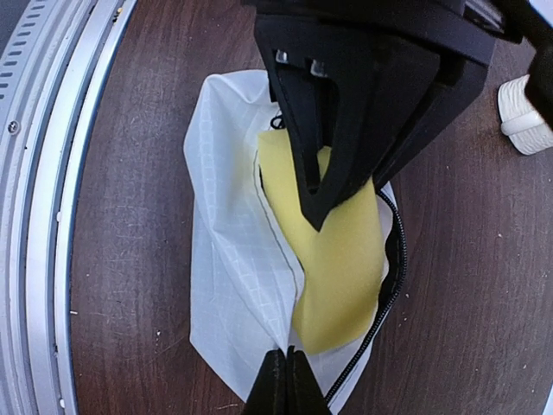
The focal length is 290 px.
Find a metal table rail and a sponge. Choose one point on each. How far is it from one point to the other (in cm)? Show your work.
Metal table rail: at (52, 215), depth ≈ 17.3 cm
Sponge: at (341, 267), depth ≈ 10.0 cm
Gap in the image plane ≈ 19.3 cm
Depth gap = 17.3 - 10.0 = 7.3 cm
Straight-line distance = √(gap in the image plane² + depth gap²) = √(19.3² + 7.3²) = 20.6 cm
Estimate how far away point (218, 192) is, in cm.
11.6
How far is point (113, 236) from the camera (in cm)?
18.4
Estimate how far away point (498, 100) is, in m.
0.293
